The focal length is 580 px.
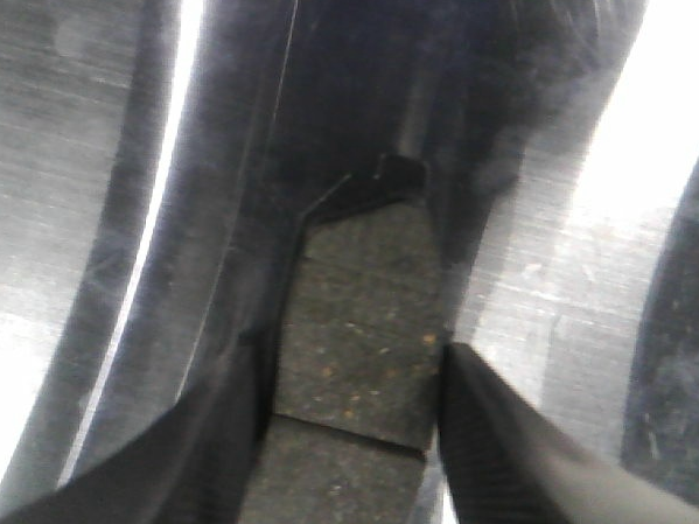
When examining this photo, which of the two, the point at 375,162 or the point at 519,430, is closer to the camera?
the point at 519,430

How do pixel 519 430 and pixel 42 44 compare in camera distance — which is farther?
pixel 42 44

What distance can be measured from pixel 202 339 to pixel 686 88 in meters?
0.13

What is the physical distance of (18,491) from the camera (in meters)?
0.14

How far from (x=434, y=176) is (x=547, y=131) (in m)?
0.03

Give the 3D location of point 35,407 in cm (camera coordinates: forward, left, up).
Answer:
(13.5, 7.2, -3.3)

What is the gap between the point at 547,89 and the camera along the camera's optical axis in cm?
13.6

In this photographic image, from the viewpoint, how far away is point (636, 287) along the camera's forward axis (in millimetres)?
134

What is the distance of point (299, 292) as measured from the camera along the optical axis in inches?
4.52

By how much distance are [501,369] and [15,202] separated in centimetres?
11.9

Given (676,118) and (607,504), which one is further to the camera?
(676,118)

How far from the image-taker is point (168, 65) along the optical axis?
0.13m

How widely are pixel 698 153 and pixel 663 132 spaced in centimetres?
1.1

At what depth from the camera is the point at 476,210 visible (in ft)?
0.46

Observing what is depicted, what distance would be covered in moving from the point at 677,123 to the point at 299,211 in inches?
3.64

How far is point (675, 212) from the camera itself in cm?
14.0

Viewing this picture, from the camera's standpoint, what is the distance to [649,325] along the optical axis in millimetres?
136

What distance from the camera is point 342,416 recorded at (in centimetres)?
11.3

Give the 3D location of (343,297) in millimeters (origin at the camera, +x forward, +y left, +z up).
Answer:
(114, 1, -7)

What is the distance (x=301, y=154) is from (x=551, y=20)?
0.07 m

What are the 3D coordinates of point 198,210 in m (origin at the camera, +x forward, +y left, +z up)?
(0.139, 0.036, 0.012)
